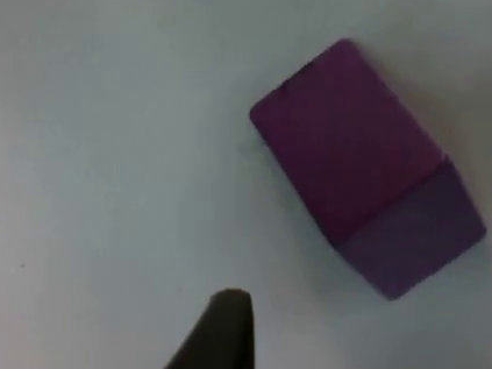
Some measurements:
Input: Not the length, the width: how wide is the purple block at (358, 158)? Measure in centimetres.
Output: 3.0 centimetres.
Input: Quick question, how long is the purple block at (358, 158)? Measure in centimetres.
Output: 5.9 centimetres.
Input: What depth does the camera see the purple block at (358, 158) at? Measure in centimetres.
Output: 14.9 centimetres.
